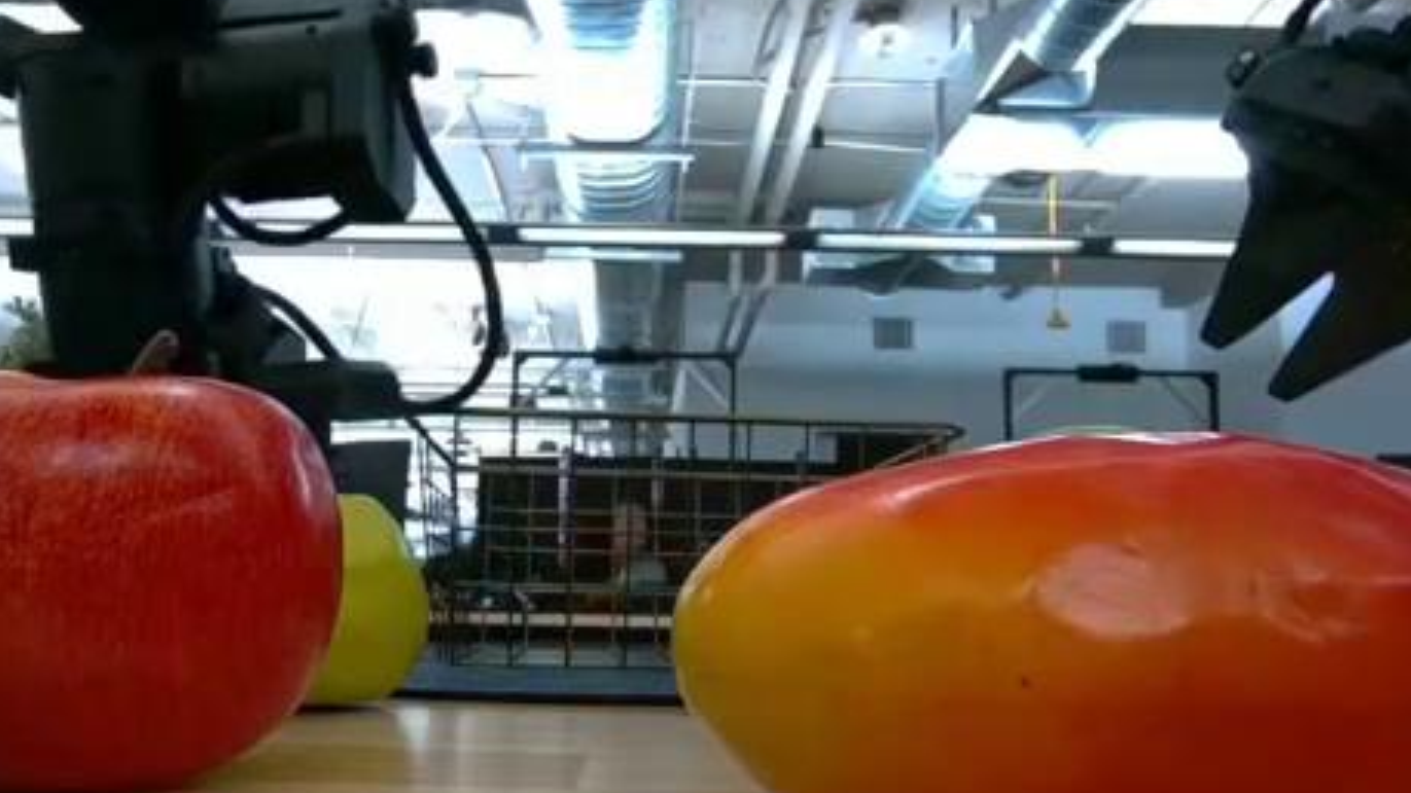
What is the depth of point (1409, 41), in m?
0.393
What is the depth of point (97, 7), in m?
0.351
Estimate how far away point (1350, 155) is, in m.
0.354
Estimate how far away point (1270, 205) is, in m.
0.387
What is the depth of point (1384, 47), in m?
0.396
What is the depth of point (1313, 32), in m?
0.403
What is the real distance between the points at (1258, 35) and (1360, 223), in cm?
11.0
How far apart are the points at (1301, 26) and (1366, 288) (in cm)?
11.9
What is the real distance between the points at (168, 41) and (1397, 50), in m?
0.472
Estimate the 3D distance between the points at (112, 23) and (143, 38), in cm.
1.2
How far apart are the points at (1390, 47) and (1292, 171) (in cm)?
7.5
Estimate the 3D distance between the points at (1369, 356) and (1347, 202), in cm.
11.0
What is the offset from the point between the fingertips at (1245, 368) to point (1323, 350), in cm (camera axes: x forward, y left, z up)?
1.5, -4.4, 1.0
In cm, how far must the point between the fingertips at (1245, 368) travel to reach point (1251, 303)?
5.1
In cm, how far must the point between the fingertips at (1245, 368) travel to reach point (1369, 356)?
5.8
